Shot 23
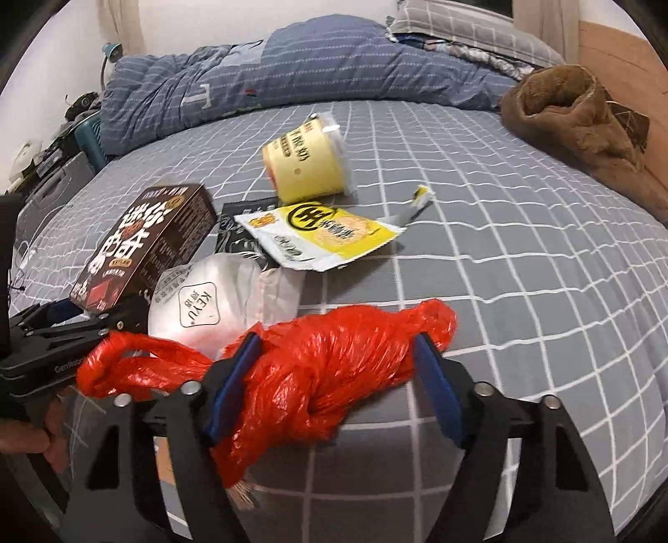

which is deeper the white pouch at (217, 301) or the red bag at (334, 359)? Of the white pouch at (217, 301) and the red bag at (334, 359), the one farther from the camera is the white pouch.
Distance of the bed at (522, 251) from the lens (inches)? From where the picture was taken, the bed at (522, 251) is about 7.1 inches away.
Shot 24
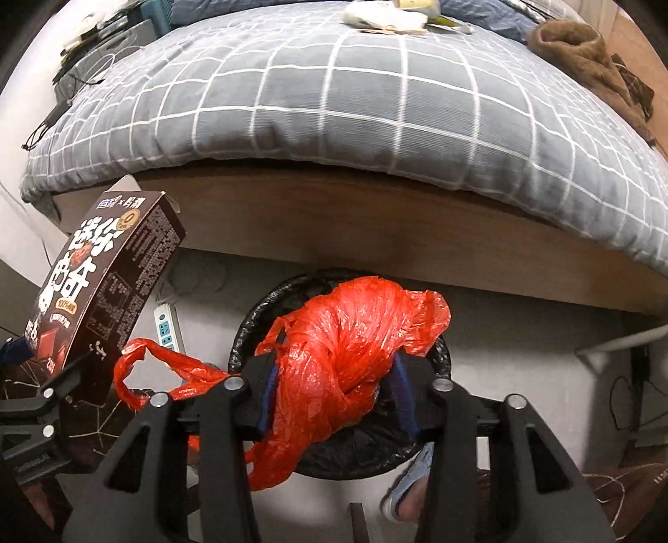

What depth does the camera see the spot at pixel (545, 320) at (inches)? From where the picture was taken, the spot at pixel (545, 320) is about 22.1 inches away.
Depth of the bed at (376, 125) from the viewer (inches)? In camera coordinates, the bed at (376, 125) has a depth of 5.6 inches.
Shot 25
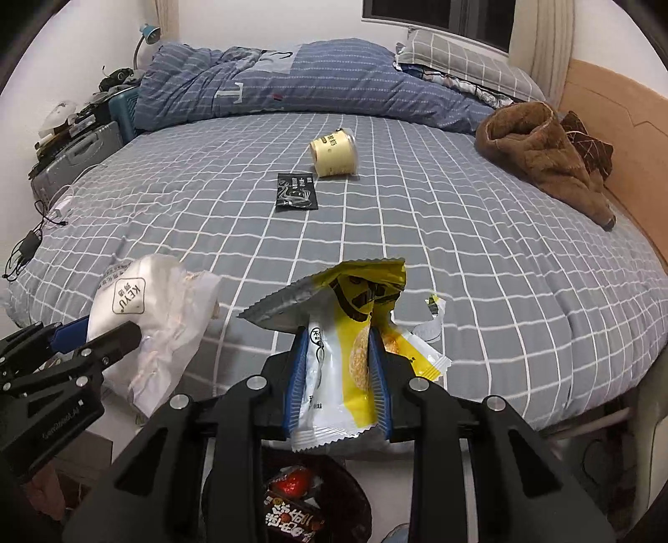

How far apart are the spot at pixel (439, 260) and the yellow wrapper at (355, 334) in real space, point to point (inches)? The Euclidean distance from the spot at pixel (439, 260) to the yellow wrapper at (355, 334) measures 8.5 inches.
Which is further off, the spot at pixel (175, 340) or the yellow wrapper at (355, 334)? Of the spot at pixel (175, 340) and the yellow wrapper at (355, 334), the more remote from the camera is the spot at pixel (175, 340).
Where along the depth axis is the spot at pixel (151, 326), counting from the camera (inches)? The spot at pixel (151, 326) is at a depth of 5.1 inches.
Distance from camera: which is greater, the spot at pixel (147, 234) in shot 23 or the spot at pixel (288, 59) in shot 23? Comparing the spot at pixel (147, 234) in shot 23 with the spot at pixel (288, 59) in shot 23, the object at greater depth is the spot at pixel (288, 59) in shot 23.
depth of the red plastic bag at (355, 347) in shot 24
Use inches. The camera sees the red plastic bag at (355, 347) in shot 24 at a depth of 3.8 inches.
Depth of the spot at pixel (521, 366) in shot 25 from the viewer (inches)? Judging by eye, the spot at pixel (521, 366) in shot 25 is 7.8 inches from the camera.
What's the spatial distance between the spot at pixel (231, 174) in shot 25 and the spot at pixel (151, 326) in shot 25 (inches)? The direct distance between the spot at pixel (231, 174) in shot 25 and the spot at pixel (151, 326) in shot 25 works out to 15.0 inches.
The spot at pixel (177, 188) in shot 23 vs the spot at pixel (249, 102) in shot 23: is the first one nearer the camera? yes
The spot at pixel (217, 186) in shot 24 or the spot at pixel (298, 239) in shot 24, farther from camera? Out of the spot at pixel (217, 186) in shot 24 and the spot at pixel (298, 239) in shot 24, the one further from the camera is the spot at pixel (298, 239) in shot 24.
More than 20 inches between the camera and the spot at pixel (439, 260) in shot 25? no
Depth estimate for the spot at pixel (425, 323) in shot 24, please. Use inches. Seen from the camera, the spot at pixel (425, 323) in shot 24 lies at a depth of 4.2 inches.
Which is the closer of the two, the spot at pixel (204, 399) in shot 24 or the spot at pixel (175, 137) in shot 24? Measured from the camera, the closer of the spot at pixel (204, 399) in shot 24 and the spot at pixel (175, 137) in shot 24 is the spot at pixel (204, 399) in shot 24.
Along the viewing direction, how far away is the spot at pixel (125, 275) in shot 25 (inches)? Relative to the camera, the spot at pixel (125, 275) in shot 25 sits at a depth of 5.1 inches.
